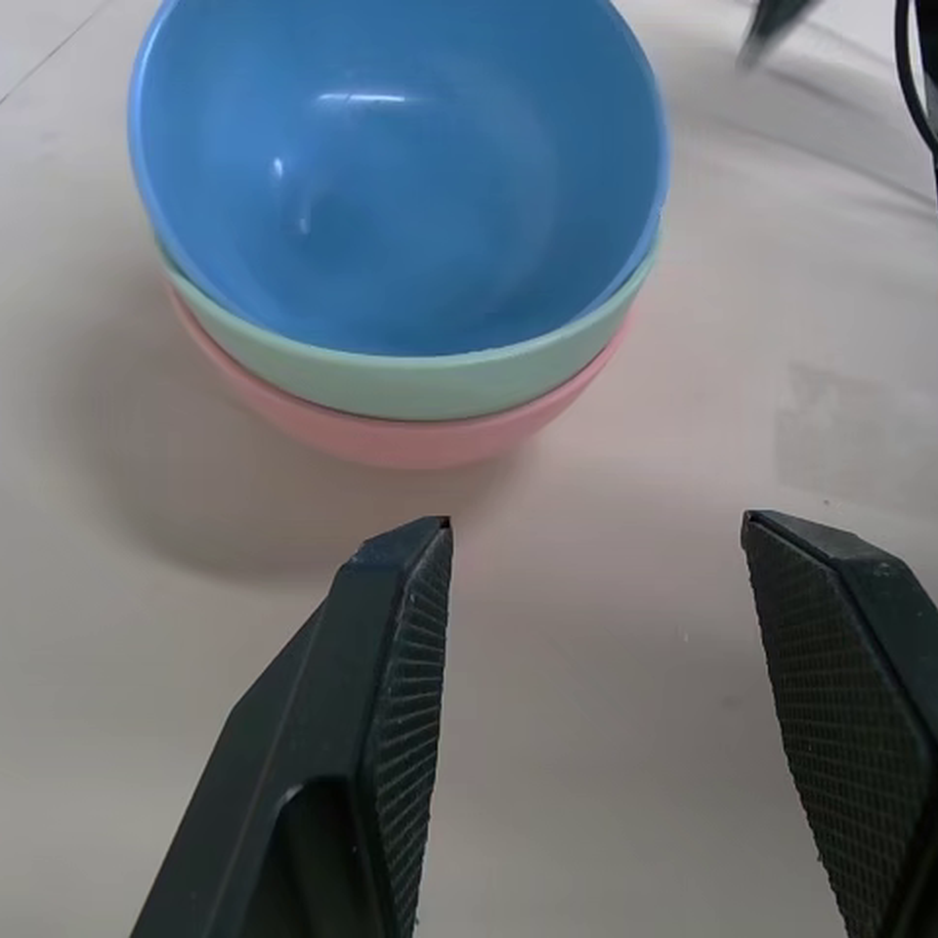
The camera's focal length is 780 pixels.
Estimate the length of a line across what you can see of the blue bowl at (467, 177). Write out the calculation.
True size: about 12.7 cm
Edge pixels: (135, 177), (667, 177)
Size in the image = 667 - 135 = 532 px
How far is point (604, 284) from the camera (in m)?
0.204
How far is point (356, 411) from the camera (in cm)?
18.0
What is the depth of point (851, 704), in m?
0.069
